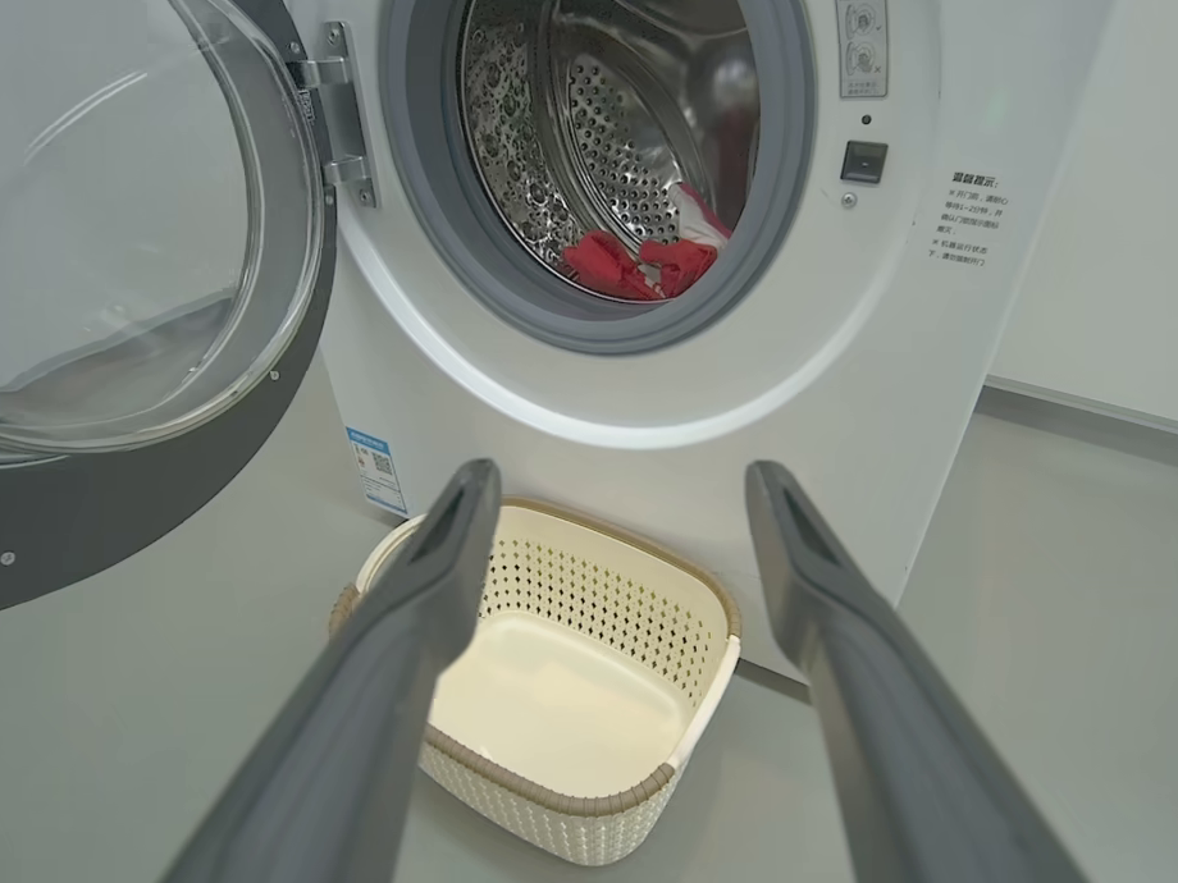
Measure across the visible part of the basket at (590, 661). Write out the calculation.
Real span ≈ 24.0 cm
Edge pixels: (526, 839), (636, 538)
Apparent span = √((636 − 526)² + (839 − 538)²) = 320 px
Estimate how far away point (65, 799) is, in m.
0.480
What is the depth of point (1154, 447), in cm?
91.0
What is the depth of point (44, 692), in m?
0.559
